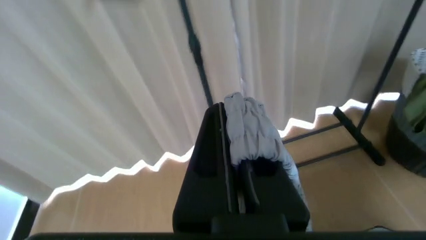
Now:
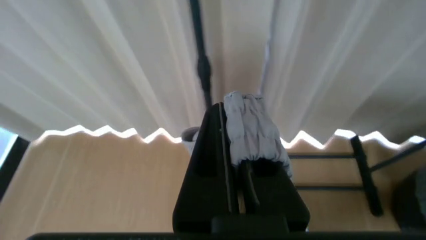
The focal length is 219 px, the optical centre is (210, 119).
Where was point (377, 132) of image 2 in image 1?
[351, 99]
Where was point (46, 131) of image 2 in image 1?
[55, 189]
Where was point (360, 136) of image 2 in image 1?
[340, 107]
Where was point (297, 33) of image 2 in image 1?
[254, 22]
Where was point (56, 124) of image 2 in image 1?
[64, 176]
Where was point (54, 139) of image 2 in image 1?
[63, 197]
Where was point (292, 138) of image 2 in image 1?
[284, 126]
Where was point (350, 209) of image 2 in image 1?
[356, 166]
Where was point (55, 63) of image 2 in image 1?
[67, 100]
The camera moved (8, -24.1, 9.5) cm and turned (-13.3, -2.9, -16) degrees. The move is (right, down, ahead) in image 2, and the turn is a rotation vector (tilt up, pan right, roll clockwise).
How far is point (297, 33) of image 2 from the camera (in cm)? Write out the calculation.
Match in image 1: (254, 22)
Lens distortion: small
Corrected for the turn = (254, 22) rotated by (13.3, 2.9, 16) degrees = (309, -27)
Shift in y = -27 - 33 = -60 px
Pixels from centre = -27 - 119 = -146 px
Depth = (focal length · move down - pixels from centre · move ahead) / shift = (219 · (-24.1) - (-146) · 9.5) / (-60) = (-5277.9 - (-1387)) / (-60) = -3890.9 / (-60) = 64.8 cm
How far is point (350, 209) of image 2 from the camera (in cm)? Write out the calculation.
Match in image 1: (356, 166)
Lens distortion: small
Corrected for the turn = (356, 166) rotated by (13.3, 2.9, 16) degrees = (354, 155)
Shift in y = 155 - 209 = -54 px
Pixels from centre = 155 - 119 = 36 px
Depth = (focal length · move down - pixels from centre · move ahead) / shift = (219 · (-24.1) - 36 · 9.5) / (-54) = (-5277.9 - 342) / (-54) = -5619.9 / (-54) = 104.1 cm
